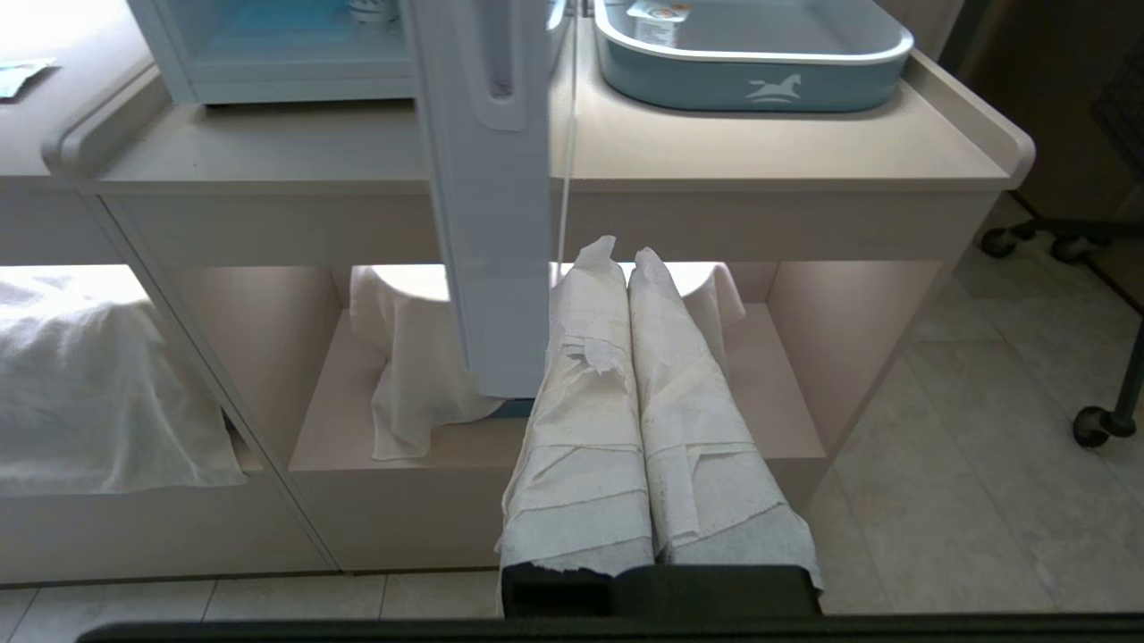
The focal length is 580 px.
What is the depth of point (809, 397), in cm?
96.2
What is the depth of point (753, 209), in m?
0.55
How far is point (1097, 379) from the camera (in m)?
1.52
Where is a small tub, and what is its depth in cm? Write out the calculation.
Pixel: (769, 54)
Edges: (599, 55), (908, 55)
Size in the image = 908 - 599 = 309 px
Actual size ≈ 32.6 cm
Depth = focal length × actual size / size in the image = 580 × 32.6 / 309 = 61.2 cm
